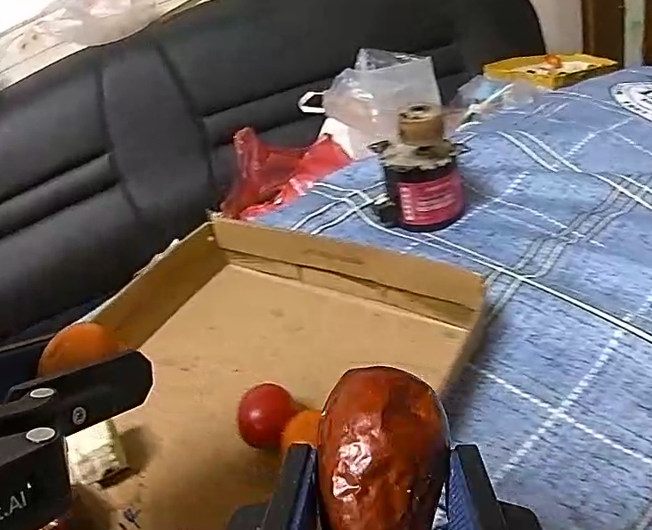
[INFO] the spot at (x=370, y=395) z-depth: 11 cm
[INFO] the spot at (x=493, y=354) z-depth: 29 cm
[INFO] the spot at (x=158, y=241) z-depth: 110 cm
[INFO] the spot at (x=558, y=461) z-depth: 23 cm
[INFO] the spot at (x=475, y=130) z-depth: 49 cm
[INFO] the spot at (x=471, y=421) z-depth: 26 cm
